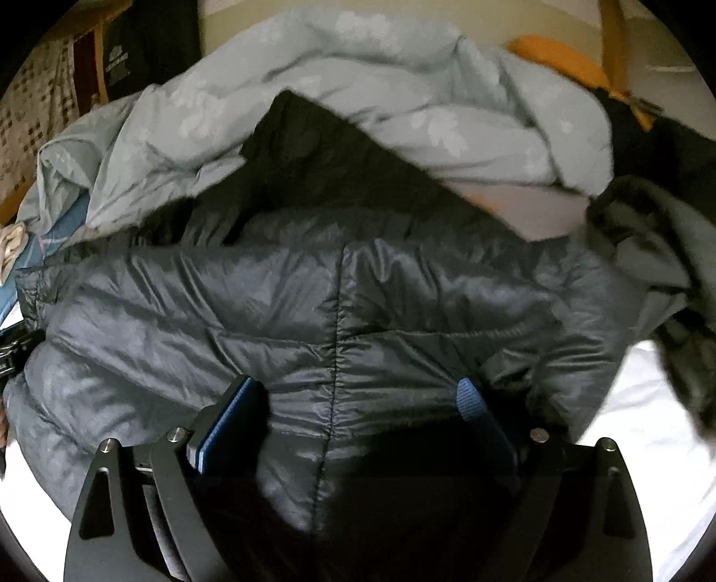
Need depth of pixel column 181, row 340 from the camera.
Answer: ~11.7 cm.
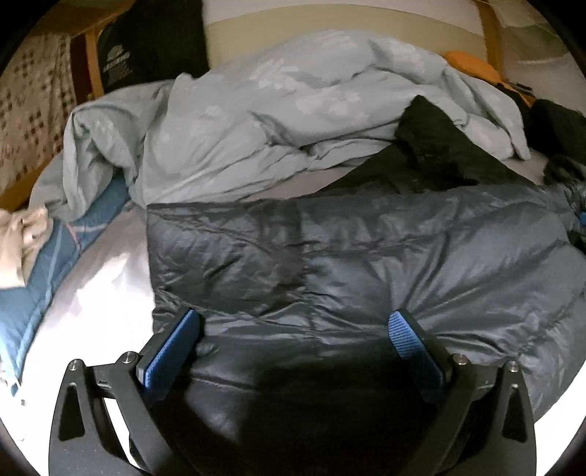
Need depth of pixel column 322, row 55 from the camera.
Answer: ~36.6 cm.
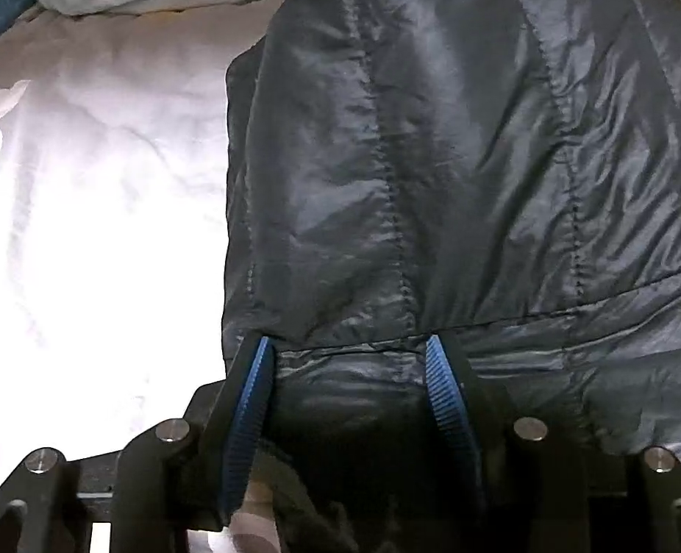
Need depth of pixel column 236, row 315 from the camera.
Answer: ~12.8 cm.
